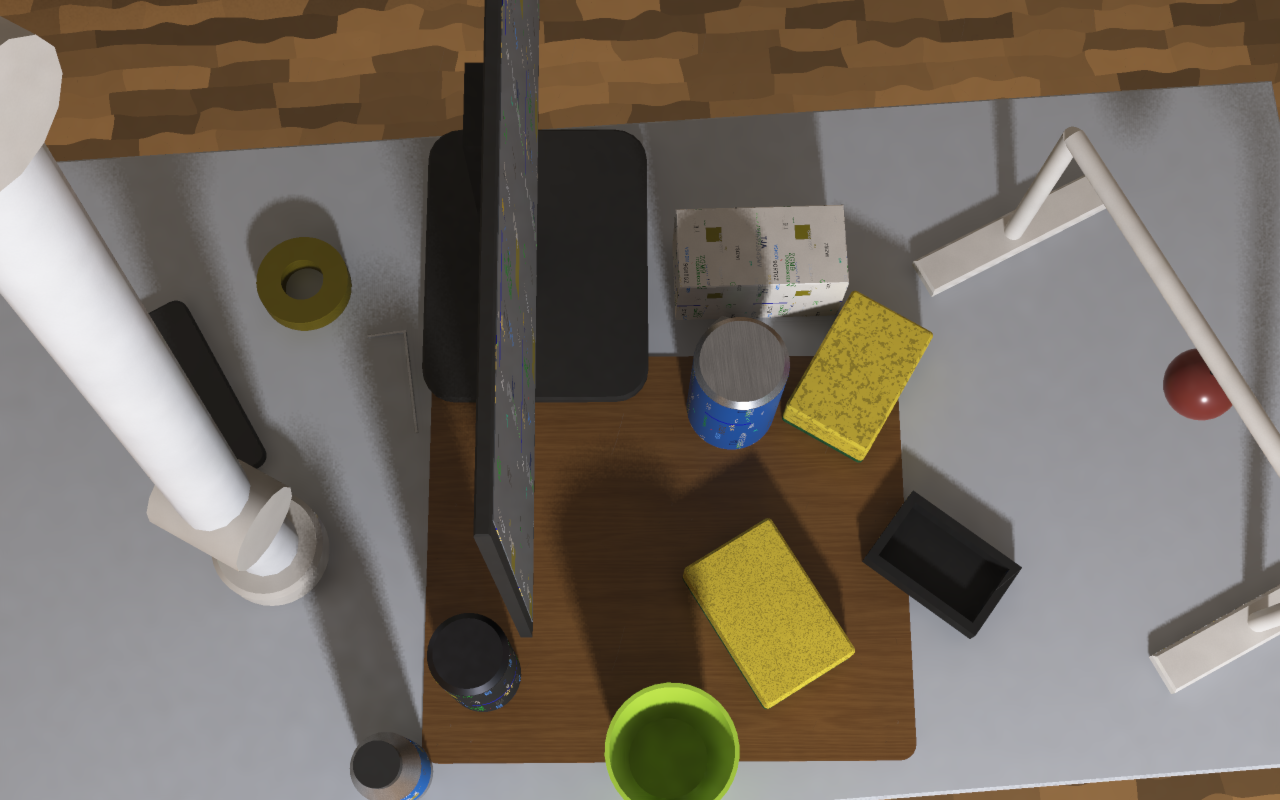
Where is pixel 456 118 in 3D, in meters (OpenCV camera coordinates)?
(-0.252, -0.387, 2.225)

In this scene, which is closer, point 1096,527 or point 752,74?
point 1096,527

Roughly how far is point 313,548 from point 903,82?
136.4 centimetres

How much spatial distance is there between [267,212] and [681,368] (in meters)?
0.34

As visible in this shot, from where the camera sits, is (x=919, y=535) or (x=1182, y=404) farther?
(x=919, y=535)

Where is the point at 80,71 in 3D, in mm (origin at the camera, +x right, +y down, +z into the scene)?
(-774, -454, 2237)

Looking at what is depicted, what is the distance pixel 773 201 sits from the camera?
126.3 cm

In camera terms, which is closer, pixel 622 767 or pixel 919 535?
pixel 622 767

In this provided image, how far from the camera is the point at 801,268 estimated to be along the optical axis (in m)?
1.17

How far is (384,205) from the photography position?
4.128 feet

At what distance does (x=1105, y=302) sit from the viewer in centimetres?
124.4

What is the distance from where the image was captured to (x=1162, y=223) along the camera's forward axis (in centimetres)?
126.2

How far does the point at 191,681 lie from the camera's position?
1159mm

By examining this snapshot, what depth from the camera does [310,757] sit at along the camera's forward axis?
1.15m

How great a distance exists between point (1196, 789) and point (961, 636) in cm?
98.8

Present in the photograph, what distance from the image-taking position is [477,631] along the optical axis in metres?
1.03

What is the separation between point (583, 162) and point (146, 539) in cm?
43.4
